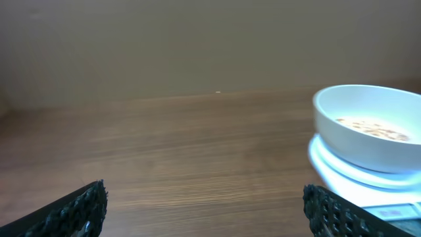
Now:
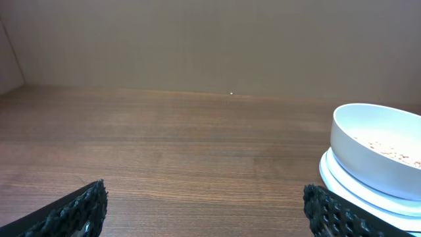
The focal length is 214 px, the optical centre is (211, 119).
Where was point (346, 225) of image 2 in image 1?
on the gripper
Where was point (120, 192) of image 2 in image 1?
[115, 206]
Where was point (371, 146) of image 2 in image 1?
[357, 126]
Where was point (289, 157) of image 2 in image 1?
[280, 148]
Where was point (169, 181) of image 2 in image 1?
[162, 188]
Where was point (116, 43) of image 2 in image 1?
[97, 58]
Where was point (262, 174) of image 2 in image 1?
[254, 168]
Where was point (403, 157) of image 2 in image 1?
[389, 132]
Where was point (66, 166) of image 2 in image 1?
[59, 187]
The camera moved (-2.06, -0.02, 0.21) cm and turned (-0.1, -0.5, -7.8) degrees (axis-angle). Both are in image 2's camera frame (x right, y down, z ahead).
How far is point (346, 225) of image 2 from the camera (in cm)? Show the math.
Same point in image 1: it moves with the camera, so can't triangulate
Depth ≈ 7.1 cm
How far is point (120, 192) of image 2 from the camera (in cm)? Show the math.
Same point in image 1: (115, 206)
Lens distortion: small
Without the rotation = (115, 206) rotated by (0.1, 0.5, 7.8) degrees = (106, 192)
Parallax in x = 106 - 120 = -14 px
Pixels from centre = 106 - 211 = -105 px
Depth = (focal length · move right - pixels from centre · move ahead) / parallax = (214 · (-2.06) - (-105) · 0.21) / (-14) = (-440.84 - (-22.05)) / (-14) = -418.79 / (-14) = 29.9 cm
